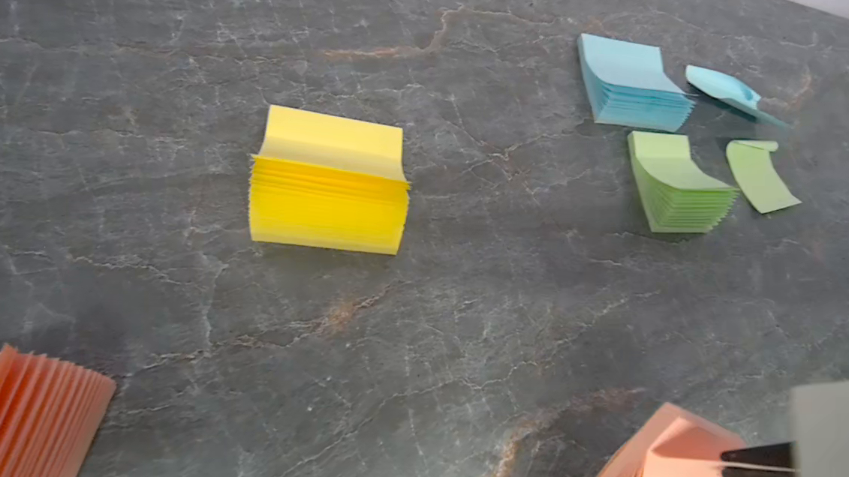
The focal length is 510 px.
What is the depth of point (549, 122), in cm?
36.9
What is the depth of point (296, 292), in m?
0.263
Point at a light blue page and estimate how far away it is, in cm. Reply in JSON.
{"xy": [726, 90], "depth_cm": 44.4}
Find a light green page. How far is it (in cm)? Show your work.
Position in the image: (762, 176)
Endpoints: (747, 140), (775, 210)
Size in the image = √((775 − 747)² + (210 − 140)²) = 75 px
True size ≈ 6.1 cm
Distance = focal length × true size / size in the image = 510 × 6.1 / 75 = 41.5 cm
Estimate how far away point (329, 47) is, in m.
0.331
